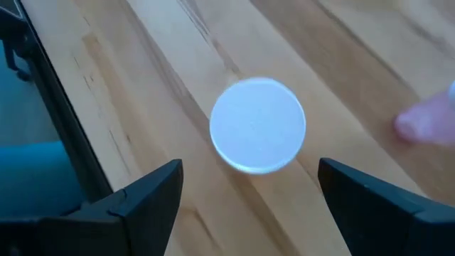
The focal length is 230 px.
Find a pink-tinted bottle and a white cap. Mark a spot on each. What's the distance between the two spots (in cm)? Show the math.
Pink-tinted bottle: at (424, 124), depth: about 14.5 cm
White cap: at (258, 123), depth: about 10.7 cm
Gap in the image plane: about 11.0 cm
Depth gap = 14.5 - 10.7 = 3.8 cm
Total distance = sqrt(gap in the image plane^2 + depth gap^2) = sqrt(11.0^2 + 3.8^2) = 11.6 cm
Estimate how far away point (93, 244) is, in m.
0.047
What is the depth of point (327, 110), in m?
0.169
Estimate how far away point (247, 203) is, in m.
0.165
